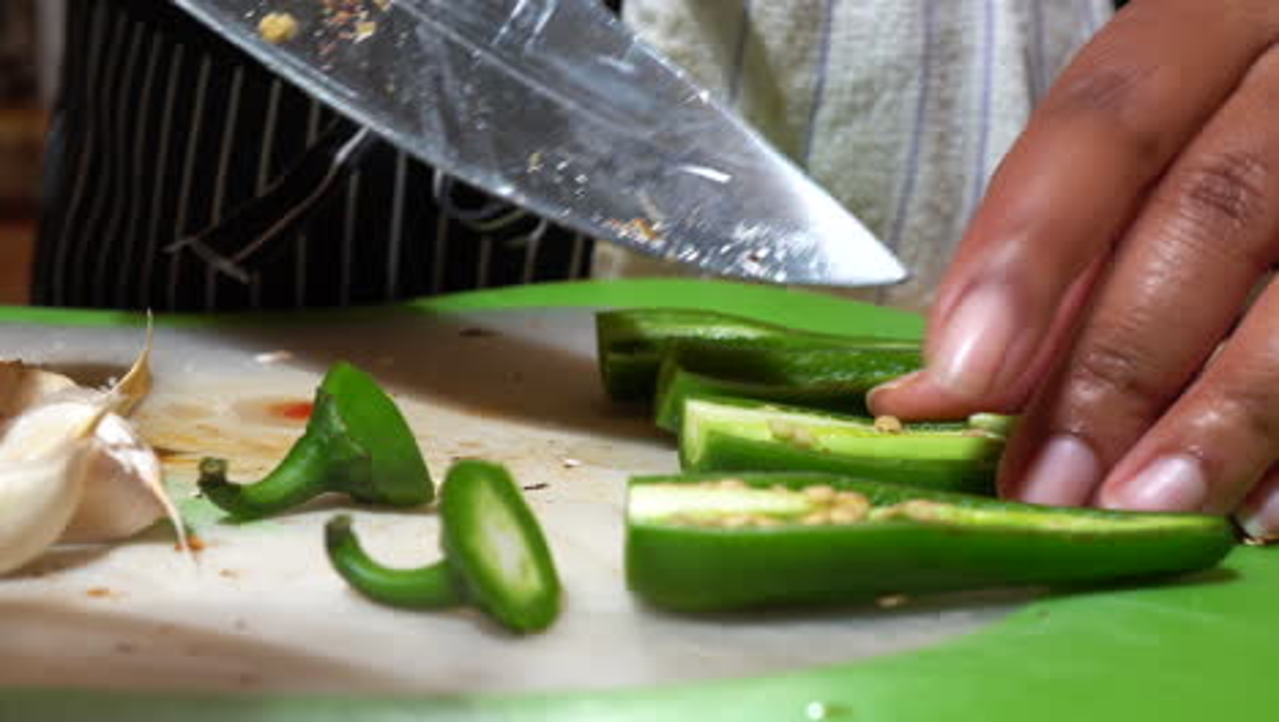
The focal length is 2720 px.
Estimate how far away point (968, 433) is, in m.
0.382
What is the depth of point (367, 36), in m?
0.425
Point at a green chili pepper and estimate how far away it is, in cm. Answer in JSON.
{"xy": [878, 540], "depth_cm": 33.1}
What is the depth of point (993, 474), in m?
0.376
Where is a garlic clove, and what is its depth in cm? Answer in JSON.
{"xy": [121, 488], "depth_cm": 34.4}
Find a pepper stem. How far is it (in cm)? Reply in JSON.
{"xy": [285, 479], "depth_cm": 35.9}
